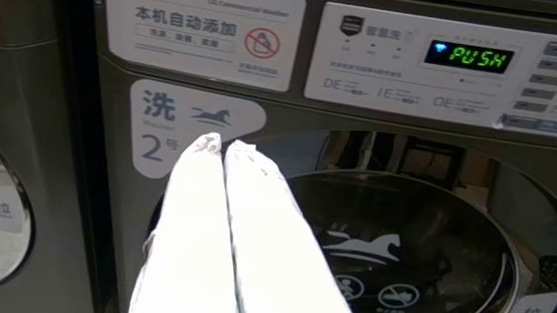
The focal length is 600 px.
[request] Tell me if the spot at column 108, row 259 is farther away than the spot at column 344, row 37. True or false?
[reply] true
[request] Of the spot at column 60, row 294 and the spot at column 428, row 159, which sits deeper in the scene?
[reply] the spot at column 60, row 294
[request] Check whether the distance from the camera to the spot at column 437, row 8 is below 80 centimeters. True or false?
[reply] true
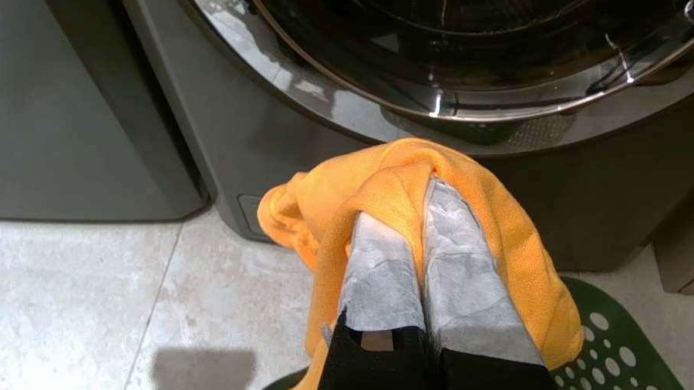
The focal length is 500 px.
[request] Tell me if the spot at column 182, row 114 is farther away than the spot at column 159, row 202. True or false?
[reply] false
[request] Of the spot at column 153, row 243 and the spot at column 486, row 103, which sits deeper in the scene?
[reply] the spot at column 153, row 243
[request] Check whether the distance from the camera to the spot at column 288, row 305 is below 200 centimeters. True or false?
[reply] true
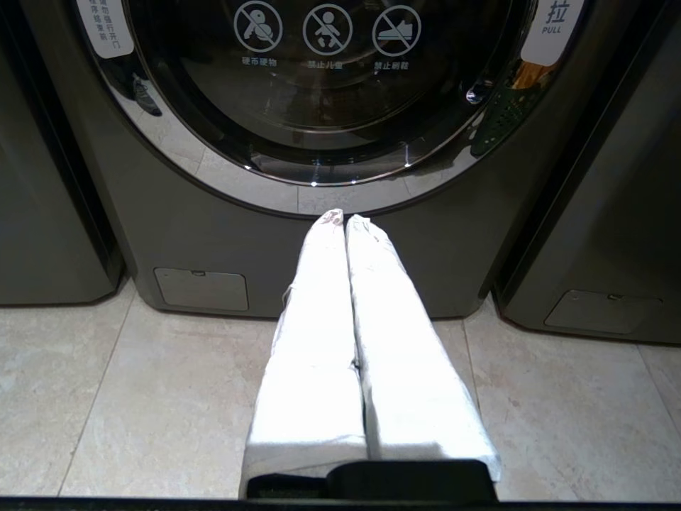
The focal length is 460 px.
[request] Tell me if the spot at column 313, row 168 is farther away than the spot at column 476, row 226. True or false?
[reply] false
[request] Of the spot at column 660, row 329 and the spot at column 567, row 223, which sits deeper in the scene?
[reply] the spot at column 660, row 329
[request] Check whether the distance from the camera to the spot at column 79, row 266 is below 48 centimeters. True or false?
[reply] false
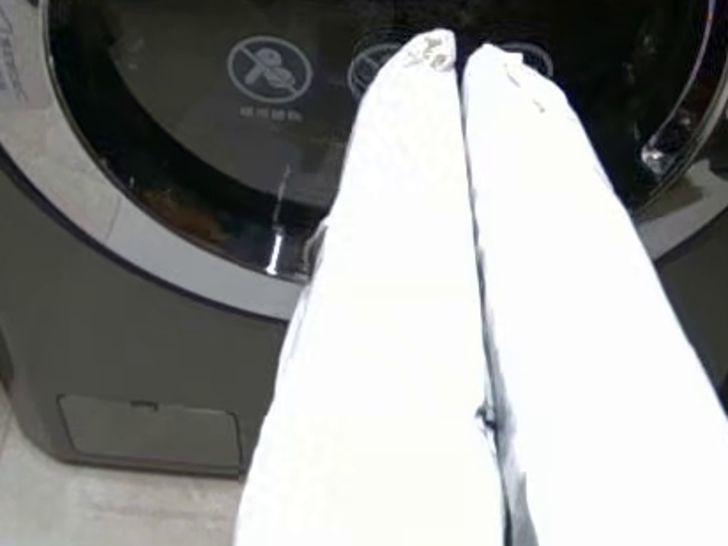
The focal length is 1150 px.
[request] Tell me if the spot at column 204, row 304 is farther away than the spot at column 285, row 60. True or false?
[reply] true
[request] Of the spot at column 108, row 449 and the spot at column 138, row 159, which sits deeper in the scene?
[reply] the spot at column 108, row 449
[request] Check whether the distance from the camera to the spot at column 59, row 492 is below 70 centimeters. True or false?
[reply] false
